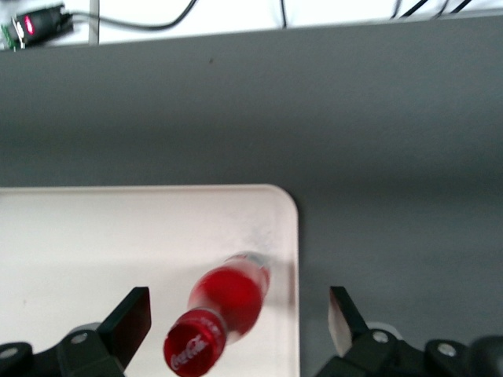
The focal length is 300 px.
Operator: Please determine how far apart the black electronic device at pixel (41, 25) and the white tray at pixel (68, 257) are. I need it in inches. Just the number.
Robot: 11.6
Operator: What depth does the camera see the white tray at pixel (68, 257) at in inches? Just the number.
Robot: 13.5
